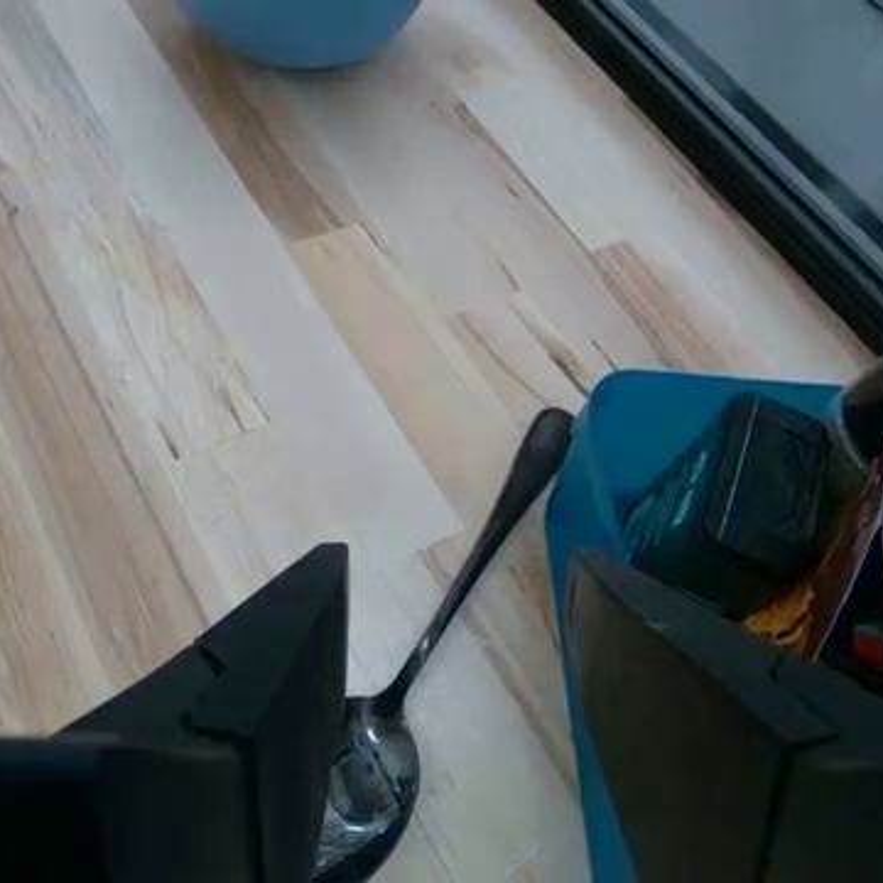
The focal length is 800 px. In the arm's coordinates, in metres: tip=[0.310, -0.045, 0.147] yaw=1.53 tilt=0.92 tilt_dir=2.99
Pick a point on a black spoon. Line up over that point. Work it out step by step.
Black spoon: pixel (374, 786)
Going straight down, the gripper lands at: (352, 768)
Gap right in the picture ≈ 0.006 m
Gap up in the picture ≈ -0.004 m
Picture right, in the arm's axes = (cos(yaw), sin(yaw)) = (cos(1.53), sin(1.53)) = (0.041, 0.999)
Picture up, in the arm's axes = (-sin(yaw), cos(yaw)) = (-0.999, 0.041)
Move = gap right × picture right + gap up × picture up = 0.006 × (0.041, 0.999) + (-0.004) × (-0.999, 0.041) = (0.004, 0.006) m
Goal = tip + move = (0.310, -0.045) + (0.004, 0.006) = (0.314, -0.039) m
Length of the move = √(0.004² + 0.006²) = 0.007 m
Already lined up (within 0.02 m)? 0.007 < 0.02, so yes
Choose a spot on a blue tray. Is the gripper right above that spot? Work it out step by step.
Blue tray: pixel (651, 408)
Going straight down, the gripper lands at: (352, 768)
Gap right in the picture ≈ 0.093 m
Gap up in the picture ≈ 0.110 m
Picture right, in the arm's axes = (cos(yaw), sin(yaw)) = (cos(1.53), sin(1.53)) = (0.041, 0.999)
Picture up, in the arm's axes = (-sin(yaw), cos(yaw)) = (-0.999, 0.041)
Move = gap right × picture right + gap up × picture up = 0.093 × (0.041, 0.999) + 0.110 × (-0.999, 0.041) = (-0.106, 0.097) m
Goal = tip + move = (0.310, -0.045) + (-0.106, 0.097) = (0.204, 0.052) m
Length of the move = √((-0.106)² + 0.097²) = 0.144 m
Lined up (within 0.02 m)? 0.144 ≥ 0.02, so no
